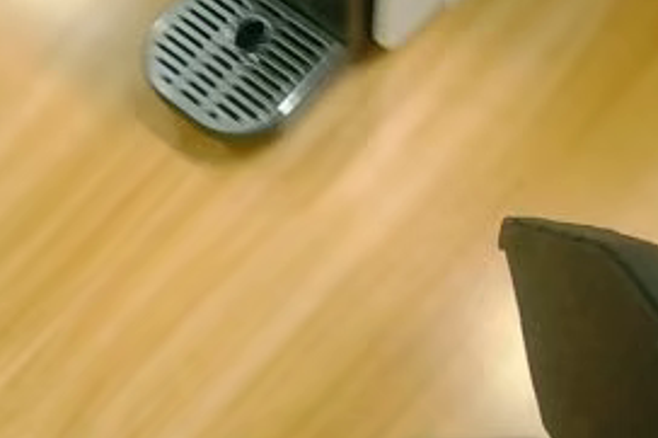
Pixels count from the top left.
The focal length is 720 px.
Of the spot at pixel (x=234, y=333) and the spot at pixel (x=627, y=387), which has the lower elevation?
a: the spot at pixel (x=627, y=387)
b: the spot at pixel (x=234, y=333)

b

